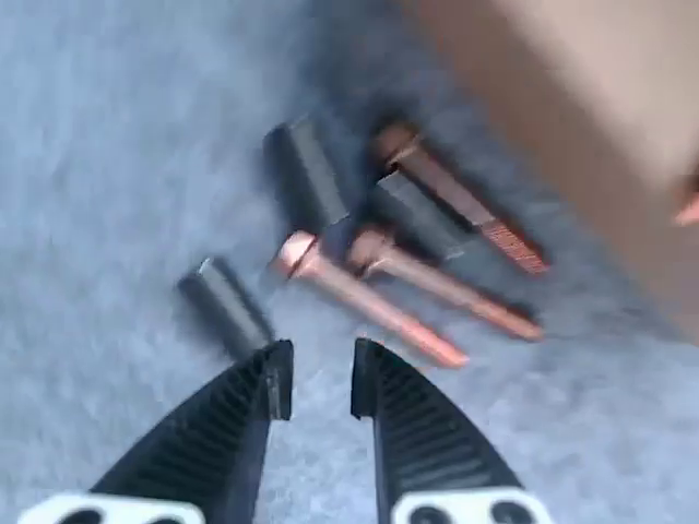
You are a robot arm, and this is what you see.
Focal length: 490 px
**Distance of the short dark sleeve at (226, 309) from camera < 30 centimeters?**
yes

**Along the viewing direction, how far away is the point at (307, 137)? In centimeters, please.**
~16.5 centimeters

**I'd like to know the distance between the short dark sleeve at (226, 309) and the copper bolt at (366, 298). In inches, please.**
~1.9 inches

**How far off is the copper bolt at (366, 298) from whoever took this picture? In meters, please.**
~0.173 meters

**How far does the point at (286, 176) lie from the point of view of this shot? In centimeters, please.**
~16.6 centimeters

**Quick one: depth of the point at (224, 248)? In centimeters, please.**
~16.8 centimeters

